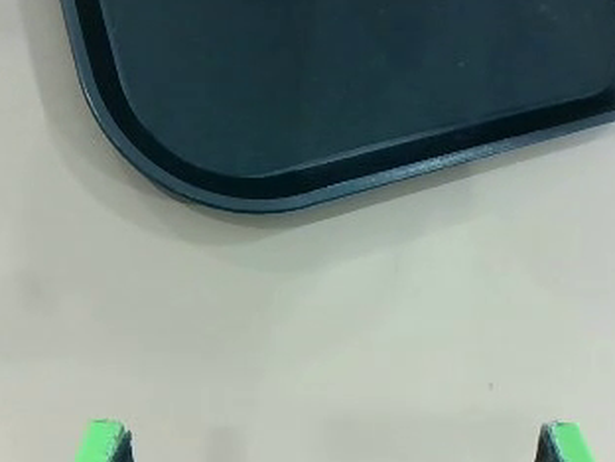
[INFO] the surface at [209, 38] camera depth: 24.4 cm.
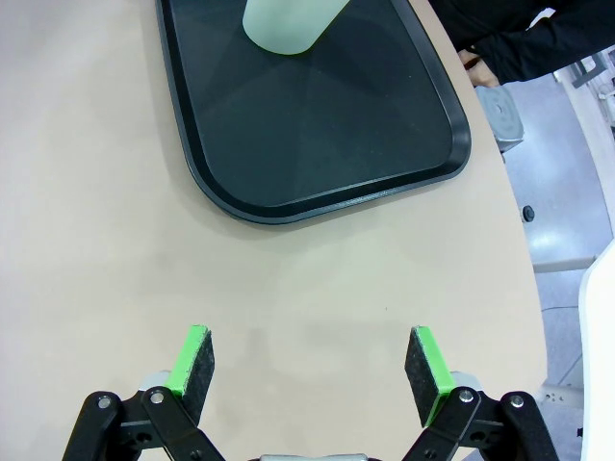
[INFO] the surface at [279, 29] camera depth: 23.4 cm.
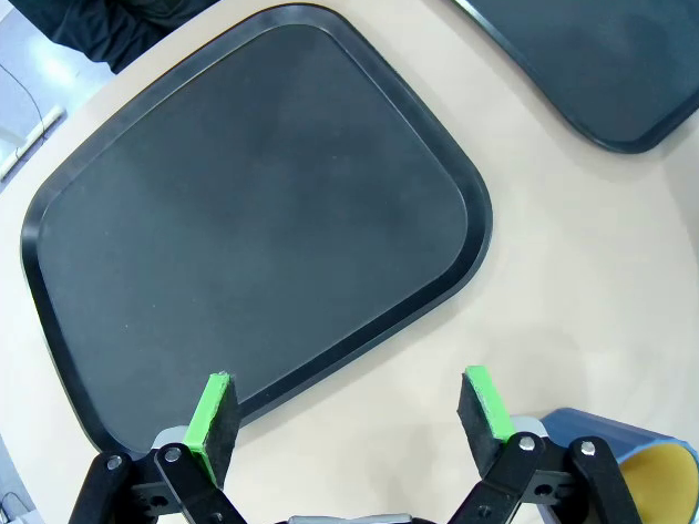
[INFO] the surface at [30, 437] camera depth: 26.5 cm.
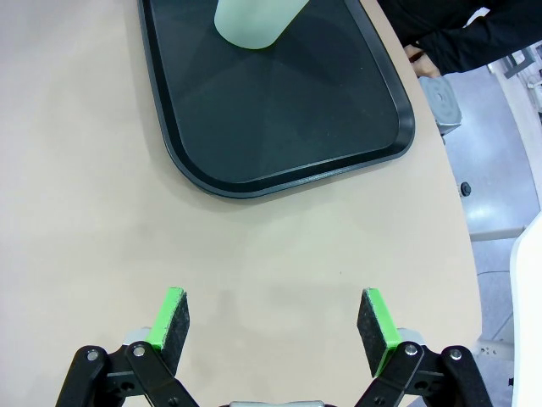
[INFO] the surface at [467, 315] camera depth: 32.0 cm.
